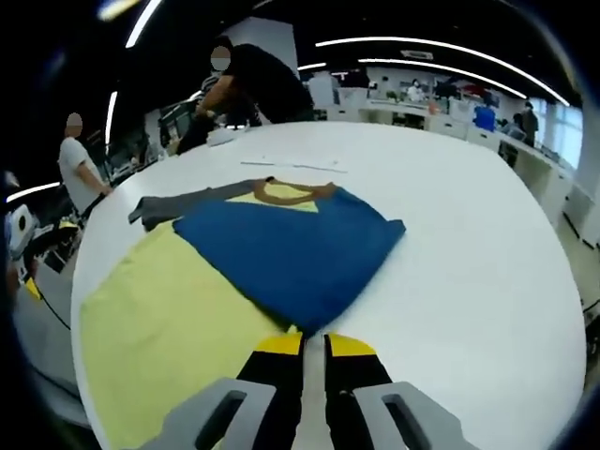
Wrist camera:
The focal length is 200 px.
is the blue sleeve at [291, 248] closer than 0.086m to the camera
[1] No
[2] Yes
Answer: 1
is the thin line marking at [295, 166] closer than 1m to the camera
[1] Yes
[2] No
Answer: 1
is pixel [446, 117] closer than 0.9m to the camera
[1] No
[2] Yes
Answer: 1
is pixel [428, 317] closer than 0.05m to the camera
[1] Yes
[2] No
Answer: 2
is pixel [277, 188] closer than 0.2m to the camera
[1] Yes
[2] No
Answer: 2
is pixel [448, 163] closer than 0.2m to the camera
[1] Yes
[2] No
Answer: 2
